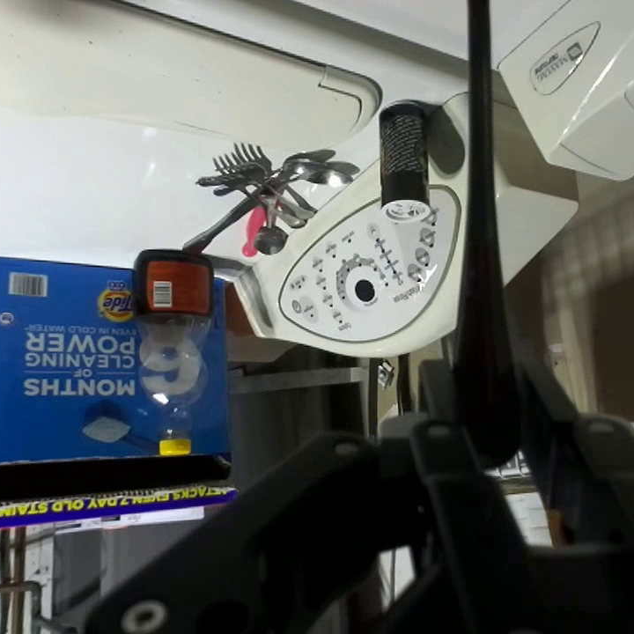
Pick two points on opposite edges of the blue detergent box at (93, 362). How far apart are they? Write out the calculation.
True span: about 31.6 cm
Edge pixels: (88, 266), (103, 516)
Span in pixels = sqrt((103 - 88)^2 + (516 - 266)^2) = 250 px
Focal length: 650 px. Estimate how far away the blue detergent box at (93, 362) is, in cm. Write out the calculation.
Distance from the camera = focal length * true span / span in pixels = 650 * 31.6 / 250 = 82.2 cm
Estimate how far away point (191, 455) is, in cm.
82.6
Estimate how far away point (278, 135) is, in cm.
55.6
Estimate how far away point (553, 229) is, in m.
0.589
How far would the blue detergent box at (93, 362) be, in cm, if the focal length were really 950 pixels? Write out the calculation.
Distance from the camera = focal length * true span / span in pixels = 950 * 31.6 / 250 = 120.1 cm
